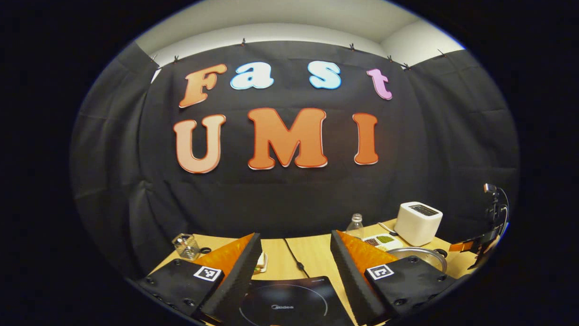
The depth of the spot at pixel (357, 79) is 68.1 cm.
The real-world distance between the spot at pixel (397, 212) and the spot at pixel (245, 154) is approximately 95.2 cm.
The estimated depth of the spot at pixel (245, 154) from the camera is 65.0 cm.
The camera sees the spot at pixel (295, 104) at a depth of 66.0 cm.
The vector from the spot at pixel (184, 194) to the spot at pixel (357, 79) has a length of 119.7 cm.
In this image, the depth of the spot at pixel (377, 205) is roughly 70.2 cm.
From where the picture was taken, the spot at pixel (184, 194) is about 64.3 cm away.
